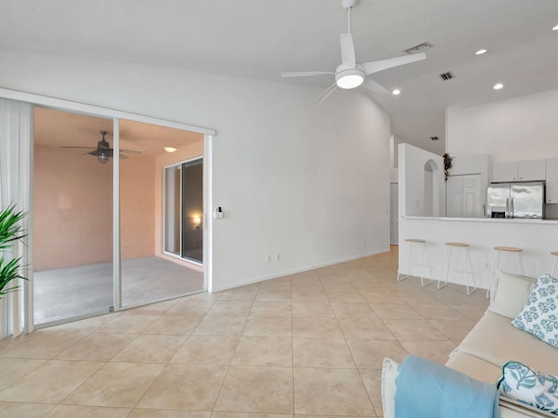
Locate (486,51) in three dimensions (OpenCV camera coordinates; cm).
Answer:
(325, -247, 426)

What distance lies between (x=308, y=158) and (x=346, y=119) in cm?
165

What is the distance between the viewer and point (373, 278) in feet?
16.0

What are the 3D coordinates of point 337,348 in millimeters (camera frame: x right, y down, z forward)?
(537, 1290, 2492)

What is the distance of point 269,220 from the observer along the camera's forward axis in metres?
4.75

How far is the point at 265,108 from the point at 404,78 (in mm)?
2818

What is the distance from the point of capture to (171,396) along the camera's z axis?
1.86 metres

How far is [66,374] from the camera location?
2.10 meters

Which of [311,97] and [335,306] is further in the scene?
[311,97]

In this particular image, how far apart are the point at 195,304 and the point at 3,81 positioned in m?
3.13

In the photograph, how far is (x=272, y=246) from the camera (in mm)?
4815

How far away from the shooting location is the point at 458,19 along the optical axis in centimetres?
324

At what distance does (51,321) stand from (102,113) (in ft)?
7.99

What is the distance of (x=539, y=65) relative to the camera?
4849 millimetres

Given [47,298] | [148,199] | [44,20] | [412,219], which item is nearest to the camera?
[44,20]

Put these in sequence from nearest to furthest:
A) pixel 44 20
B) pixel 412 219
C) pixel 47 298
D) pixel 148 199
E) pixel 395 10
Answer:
pixel 44 20 < pixel 395 10 < pixel 47 298 < pixel 412 219 < pixel 148 199

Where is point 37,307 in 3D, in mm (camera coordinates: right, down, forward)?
(-3052, 1251, 3396)

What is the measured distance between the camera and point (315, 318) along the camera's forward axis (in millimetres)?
3167

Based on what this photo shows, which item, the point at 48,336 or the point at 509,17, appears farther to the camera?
the point at 509,17

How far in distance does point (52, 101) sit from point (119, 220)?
143cm

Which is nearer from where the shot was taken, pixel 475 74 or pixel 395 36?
pixel 395 36

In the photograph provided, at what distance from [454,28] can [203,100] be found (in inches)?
137

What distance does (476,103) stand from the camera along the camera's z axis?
652cm
